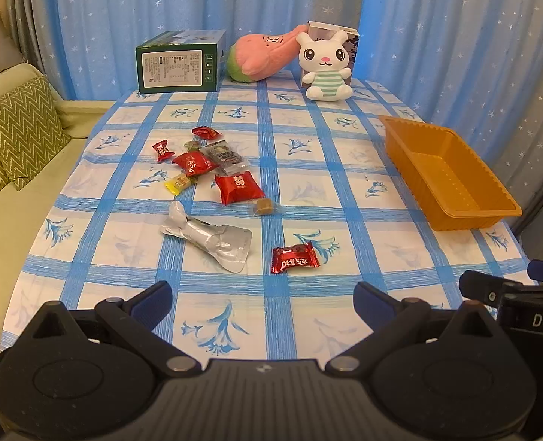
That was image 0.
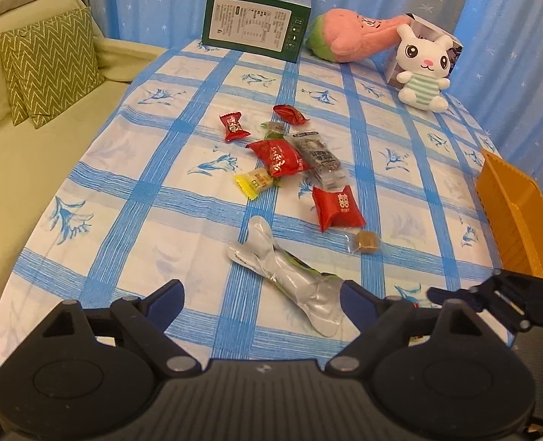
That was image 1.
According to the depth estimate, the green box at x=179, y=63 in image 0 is 56.7cm from the camera.
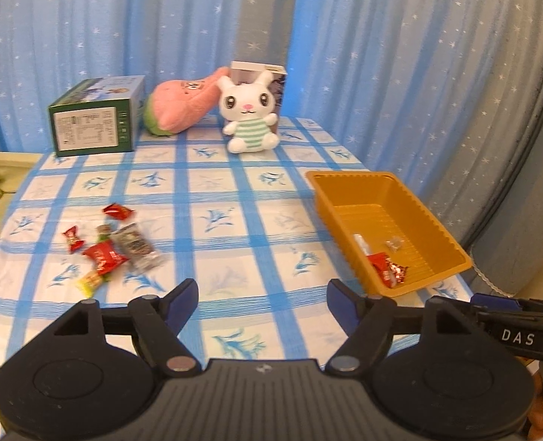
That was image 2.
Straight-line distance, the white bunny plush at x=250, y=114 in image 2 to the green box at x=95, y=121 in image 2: 34.7cm.
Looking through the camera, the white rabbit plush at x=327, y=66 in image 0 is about 58.7cm away.
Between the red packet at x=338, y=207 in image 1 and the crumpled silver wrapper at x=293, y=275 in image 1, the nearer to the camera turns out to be the crumpled silver wrapper.
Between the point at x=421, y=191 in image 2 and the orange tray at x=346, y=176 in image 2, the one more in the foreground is the orange tray at x=346, y=176 in image 2.
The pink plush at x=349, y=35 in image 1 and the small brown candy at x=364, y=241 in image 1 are 46.8cm apart.
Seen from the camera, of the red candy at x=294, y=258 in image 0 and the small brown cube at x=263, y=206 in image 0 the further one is the small brown cube.
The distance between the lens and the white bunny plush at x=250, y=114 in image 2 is 57.8cm.
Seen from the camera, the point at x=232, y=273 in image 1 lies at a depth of 23.1cm.
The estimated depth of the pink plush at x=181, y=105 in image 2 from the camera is 59.1cm.
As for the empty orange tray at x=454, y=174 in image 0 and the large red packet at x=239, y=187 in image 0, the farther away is the empty orange tray.
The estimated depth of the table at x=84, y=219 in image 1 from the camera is 22.2cm.
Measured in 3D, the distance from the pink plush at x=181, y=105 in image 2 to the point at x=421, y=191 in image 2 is 106.0cm.
